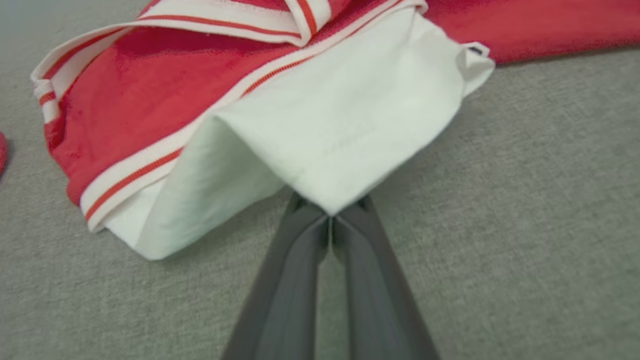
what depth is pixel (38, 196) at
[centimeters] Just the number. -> 15
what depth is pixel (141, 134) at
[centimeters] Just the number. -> 14
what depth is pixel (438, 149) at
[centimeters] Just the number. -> 12
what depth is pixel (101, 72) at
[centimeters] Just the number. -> 15
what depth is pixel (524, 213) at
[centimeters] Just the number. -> 11
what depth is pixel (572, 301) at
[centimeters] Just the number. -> 9
